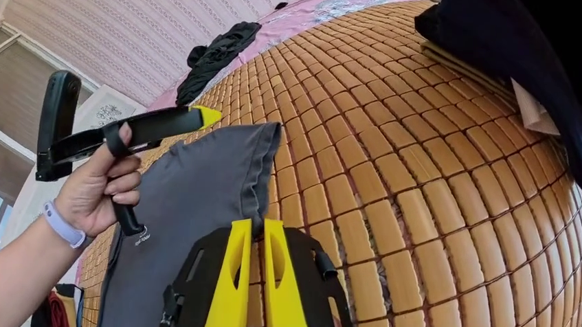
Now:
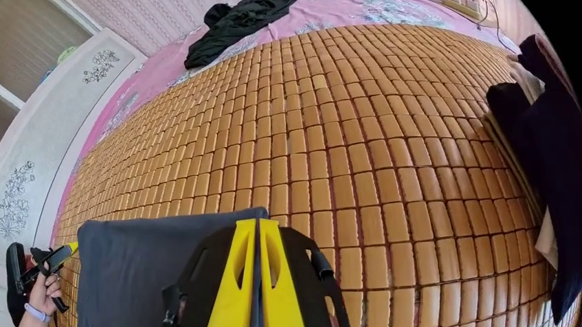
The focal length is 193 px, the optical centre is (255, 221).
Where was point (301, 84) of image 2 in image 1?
[262, 87]
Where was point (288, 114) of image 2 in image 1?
[254, 111]
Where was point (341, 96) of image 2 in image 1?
[293, 83]
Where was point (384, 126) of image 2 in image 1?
[328, 88]
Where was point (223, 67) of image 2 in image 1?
[206, 97]
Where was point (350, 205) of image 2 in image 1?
[307, 154]
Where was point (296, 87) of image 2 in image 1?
[258, 91]
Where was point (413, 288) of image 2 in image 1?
[386, 200]
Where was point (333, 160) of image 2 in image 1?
[289, 129]
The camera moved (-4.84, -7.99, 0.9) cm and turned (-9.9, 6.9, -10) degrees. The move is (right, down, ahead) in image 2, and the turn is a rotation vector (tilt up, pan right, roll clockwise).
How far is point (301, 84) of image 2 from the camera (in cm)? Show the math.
Same point in image 1: (262, 87)
Lens distortion: too large to triangulate
Depth ≈ 26.3 cm
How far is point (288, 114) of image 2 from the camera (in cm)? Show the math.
Same point in image 1: (254, 111)
Lens distortion: too large to triangulate
Depth ≈ 25.2 cm
